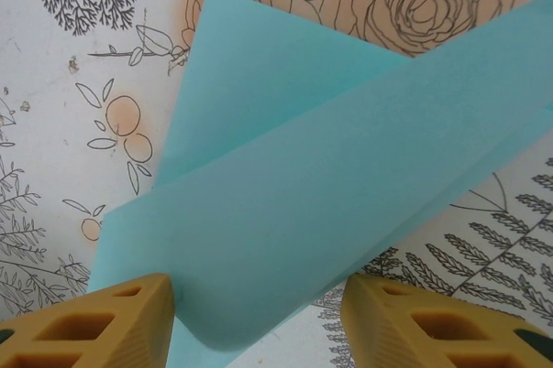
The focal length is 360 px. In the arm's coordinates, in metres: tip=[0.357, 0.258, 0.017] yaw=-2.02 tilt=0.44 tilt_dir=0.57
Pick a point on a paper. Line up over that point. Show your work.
Paper: at (315, 216)
Going straight down, the gripper lands at: (262, 291)
Gap right in the picture ≈ 0.014 m
Gap up in the picture ≈ 0.024 m
Picture right, in the arm's axes = (cos(yaw), sin(yaw)) = (cos(-2.02), sin(-2.02)) = (-0.434, -0.901)
Picture up, in the arm's axes = (-sin(yaw), cos(yaw)) = (0.901, -0.434)
Move = gap right * picture right + gap up * picture up = 0.014 * (-0.434, -0.901) + 0.024 * (0.901, -0.434) = (0.016, -0.023) m
Goal = tip + move = (0.357, 0.258) + (0.016, -0.023) = (0.373, 0.235) m
Length of the move = sqrt(0.016^2 + (-0.023)^2) = 0.028 m
Lined up to begin with (within 0.02 m)? 0.028 >= 0.02, so no
